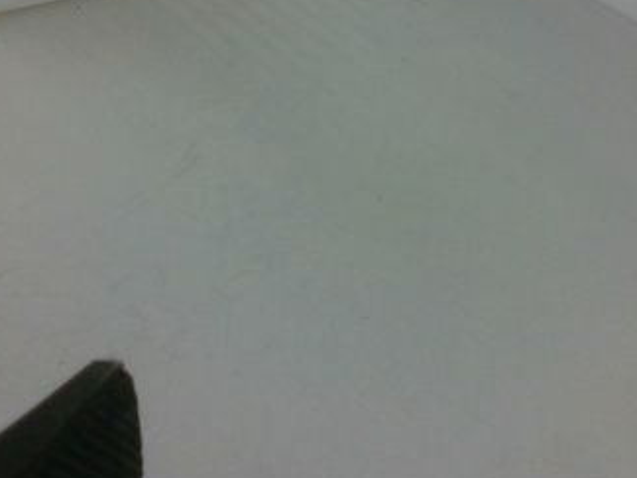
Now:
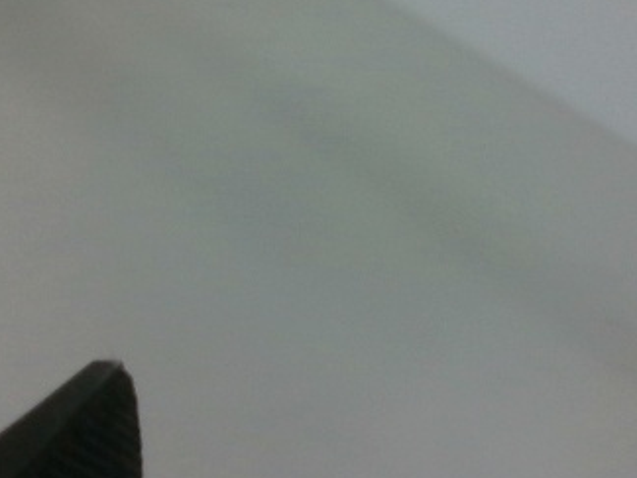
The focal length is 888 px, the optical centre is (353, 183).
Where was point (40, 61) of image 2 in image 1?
[228, 65]
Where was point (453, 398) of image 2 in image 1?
out of view
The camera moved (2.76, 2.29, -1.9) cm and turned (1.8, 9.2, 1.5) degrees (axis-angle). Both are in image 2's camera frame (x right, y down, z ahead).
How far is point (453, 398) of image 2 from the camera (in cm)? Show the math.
Same point in image 1: out of view, so can't triangulate
Estimated depth ≈ 42.5 cm
